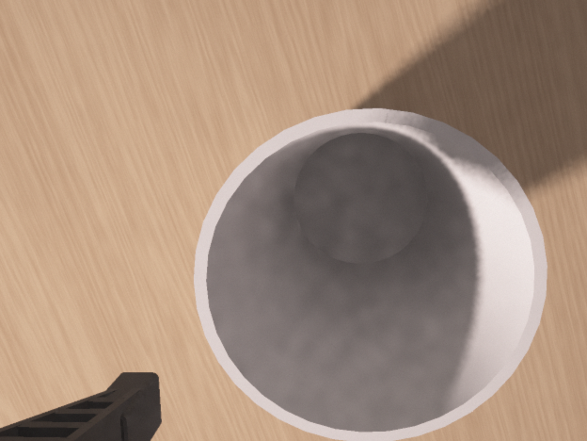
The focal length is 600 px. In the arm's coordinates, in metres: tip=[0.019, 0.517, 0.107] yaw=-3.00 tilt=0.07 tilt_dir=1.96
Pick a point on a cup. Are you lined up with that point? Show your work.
Cup: pixel (370, 275)
Going straight down, the gripper lands at: (376, 246)
Gap right in the picture ≈ -0.002 m
Gap up in the picture ≈ -0.008 m
Picture right, in the arm's axes = (cos(yaw), sin(yaw)) = (cos(-3.00), sin(-3.00)) = (-0.990, -0.141)
Picture up, in the arm's axes = (-sin(yaw), cos(yaw)) = (0.141, -0.990)
Move = gap right × picture right + gap up × picture up = -0.002 × (-0.990, -0.141) + (-0.008) × (0.141, -0.990) = (0.001, 0.008) m
Target = tip + move = (0.019, 0.517) + (0.001, 0.008) = (0.020, 0.525) m
Length of the move = √(0.001² + 0.008²) = 0.008 m
Lined up (within 0.02 m)? 0.008 < 0.02, so yes
